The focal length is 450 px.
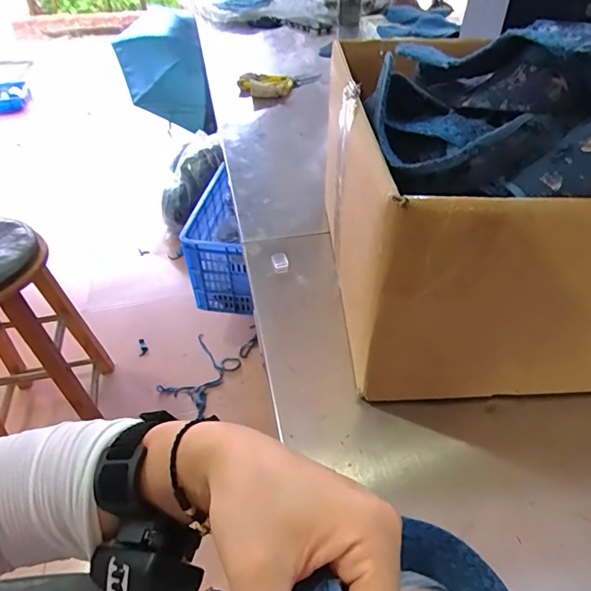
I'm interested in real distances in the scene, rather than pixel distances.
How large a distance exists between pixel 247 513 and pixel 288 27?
1.74 meters

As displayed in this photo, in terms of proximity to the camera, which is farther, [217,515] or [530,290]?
[530,290]

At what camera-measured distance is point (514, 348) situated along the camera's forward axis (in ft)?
1.11

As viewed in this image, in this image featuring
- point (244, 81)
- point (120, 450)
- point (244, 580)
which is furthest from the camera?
point (244, 81)

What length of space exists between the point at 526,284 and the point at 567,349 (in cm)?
9.7

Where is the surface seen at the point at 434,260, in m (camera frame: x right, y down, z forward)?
(0.088, -0.022, 0.281)

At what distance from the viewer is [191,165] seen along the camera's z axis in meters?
1.91

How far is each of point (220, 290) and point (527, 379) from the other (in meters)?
1.09

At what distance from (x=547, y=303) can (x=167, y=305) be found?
4.873 ft

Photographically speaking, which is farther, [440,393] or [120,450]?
[440,393]

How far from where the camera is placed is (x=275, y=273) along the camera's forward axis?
1.738 ft

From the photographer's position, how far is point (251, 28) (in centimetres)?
156.6

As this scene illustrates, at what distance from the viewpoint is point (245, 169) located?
0.73 meters

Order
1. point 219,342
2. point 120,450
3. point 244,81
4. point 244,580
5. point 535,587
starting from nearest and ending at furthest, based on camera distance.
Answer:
point 244,580 < point 120,450 < point 535,587 < point 244,81 < point 219,342

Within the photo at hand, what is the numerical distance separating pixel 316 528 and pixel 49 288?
1.18 metres

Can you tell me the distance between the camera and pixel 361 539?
16.7 centimetres

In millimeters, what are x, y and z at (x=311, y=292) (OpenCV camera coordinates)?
(19, -4, 505)

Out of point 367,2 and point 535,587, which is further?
point 367,2

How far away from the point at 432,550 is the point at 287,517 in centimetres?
15.2

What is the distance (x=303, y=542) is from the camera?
17.0cm

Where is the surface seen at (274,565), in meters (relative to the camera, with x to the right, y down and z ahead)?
(-0.008, 0.099, 0.164)

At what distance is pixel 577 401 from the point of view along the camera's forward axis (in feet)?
1.29

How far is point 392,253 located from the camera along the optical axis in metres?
0.28
